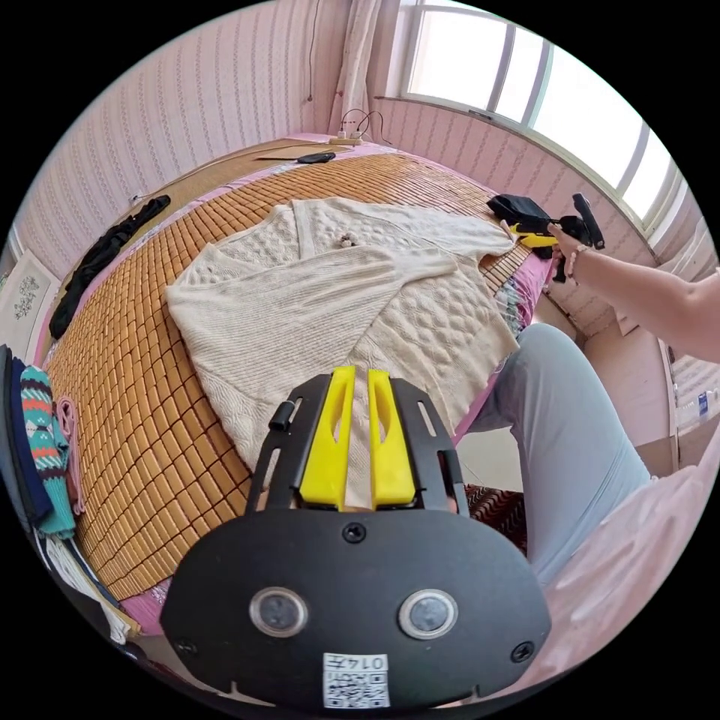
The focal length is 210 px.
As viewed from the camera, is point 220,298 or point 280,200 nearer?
point 220,298

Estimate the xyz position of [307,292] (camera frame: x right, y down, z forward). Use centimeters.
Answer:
(-8.4, -11.1, 29.8)

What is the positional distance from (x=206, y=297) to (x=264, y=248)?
15.3 centimetres

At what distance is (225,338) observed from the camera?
0.26m

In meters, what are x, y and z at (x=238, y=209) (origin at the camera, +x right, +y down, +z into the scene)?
(-0.349, -0.439, 0.425)

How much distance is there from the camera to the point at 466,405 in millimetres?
260

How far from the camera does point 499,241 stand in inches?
16.66

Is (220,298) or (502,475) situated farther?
(502,475)

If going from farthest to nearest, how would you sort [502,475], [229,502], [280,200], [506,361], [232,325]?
[502,475], [280,200], [506,361], [232,325], [229,502]

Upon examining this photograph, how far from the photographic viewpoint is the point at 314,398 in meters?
0.10

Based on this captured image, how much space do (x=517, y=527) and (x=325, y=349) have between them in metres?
0.43

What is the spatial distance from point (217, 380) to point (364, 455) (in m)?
0.20

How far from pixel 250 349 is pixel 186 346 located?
0.417 ft

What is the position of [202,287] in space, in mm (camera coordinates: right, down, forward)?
(-287, -141, 294)

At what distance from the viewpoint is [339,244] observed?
35.1 cm

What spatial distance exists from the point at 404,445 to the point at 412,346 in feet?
0.66

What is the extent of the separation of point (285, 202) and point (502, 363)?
63.1 centimetres

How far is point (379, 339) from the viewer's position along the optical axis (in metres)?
0.27

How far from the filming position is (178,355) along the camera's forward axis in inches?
9.88

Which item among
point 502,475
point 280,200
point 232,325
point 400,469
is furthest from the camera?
point 502,475

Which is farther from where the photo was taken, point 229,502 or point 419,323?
point 419,323

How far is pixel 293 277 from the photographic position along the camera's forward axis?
311mm

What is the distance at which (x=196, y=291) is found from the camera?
0.29 m
